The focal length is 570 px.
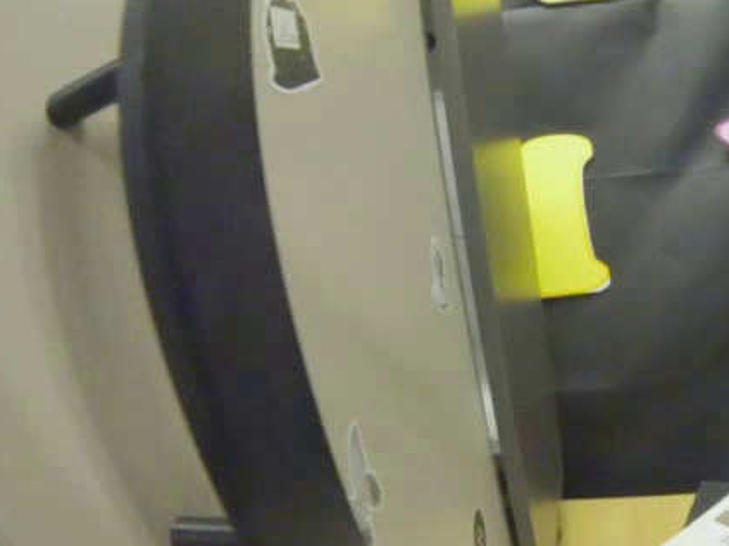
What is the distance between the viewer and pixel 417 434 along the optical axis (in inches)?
8.99

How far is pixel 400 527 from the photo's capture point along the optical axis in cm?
18.8

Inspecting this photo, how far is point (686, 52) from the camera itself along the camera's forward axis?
644mm

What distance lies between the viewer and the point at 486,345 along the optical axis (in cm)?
34.5

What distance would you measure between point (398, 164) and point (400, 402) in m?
0.127

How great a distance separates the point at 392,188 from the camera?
0.828 ft

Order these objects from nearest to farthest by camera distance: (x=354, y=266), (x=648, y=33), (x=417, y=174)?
(x=354, y=266) < (x=417, y=174) < (x=648, y=33)

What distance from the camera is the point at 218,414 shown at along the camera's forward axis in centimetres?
7.2

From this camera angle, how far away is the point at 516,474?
0.348 meters

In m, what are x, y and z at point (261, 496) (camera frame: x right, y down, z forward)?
(-0.017, 0.035, 0.075)

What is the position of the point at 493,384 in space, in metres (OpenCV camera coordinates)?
(0.084, 0.083, 0.346)

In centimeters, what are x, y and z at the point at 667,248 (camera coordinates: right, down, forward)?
(39.3, -5.1, 65.6)

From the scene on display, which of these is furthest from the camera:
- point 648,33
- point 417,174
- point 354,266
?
point 648,33

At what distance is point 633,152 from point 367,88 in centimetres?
57.5

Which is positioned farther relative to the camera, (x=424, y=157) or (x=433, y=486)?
(x=424, y=157)

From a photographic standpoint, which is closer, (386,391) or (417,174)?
(386,391)

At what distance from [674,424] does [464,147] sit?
58.1 centimetres

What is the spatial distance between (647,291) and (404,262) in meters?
0.543

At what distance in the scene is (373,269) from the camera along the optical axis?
21.8 cm

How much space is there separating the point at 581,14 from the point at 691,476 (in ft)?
2.646

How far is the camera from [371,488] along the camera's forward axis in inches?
6.85

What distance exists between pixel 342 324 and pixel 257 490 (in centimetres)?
11.0
